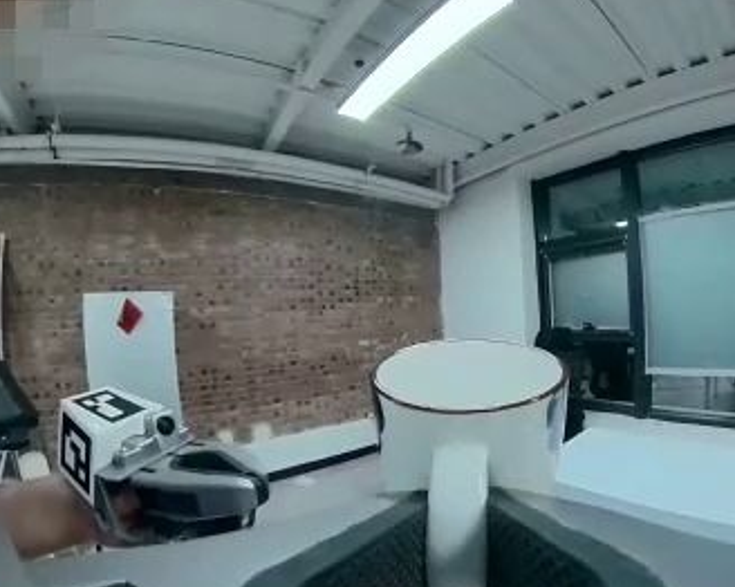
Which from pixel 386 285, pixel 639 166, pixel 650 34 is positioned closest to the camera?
pixel 650 34

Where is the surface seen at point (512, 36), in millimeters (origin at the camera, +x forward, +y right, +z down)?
(1690, 779, -1593)

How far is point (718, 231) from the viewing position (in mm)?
1650

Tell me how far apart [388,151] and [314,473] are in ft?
10.293

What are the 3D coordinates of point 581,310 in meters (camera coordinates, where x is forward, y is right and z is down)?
(2.699, 1.947, 0.130)

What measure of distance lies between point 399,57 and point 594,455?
182.5cm

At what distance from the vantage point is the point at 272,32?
1.805 m

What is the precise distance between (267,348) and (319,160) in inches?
77.06

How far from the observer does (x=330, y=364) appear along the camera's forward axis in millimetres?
3205

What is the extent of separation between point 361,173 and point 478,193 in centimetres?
126.6

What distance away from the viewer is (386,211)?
11.973 feet

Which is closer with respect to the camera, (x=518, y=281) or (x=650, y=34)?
(x=650, y=34)

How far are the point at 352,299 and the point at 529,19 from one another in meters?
2.673

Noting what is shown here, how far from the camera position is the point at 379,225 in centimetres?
360.2

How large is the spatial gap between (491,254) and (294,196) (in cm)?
198.1

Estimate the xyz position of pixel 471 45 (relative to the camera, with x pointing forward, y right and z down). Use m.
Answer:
(1.832, 0.566, -1.574)

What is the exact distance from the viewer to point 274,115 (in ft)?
8.570

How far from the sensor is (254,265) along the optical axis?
297.8 centimetres

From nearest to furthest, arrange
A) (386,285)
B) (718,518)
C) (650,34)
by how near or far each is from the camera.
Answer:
(718,518)
(650,34)
(386,285)

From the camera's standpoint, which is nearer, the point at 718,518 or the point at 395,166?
the point at 718,518

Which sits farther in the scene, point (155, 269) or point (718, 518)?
point (155, 269)

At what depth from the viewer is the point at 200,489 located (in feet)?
0.700

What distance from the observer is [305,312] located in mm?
3150
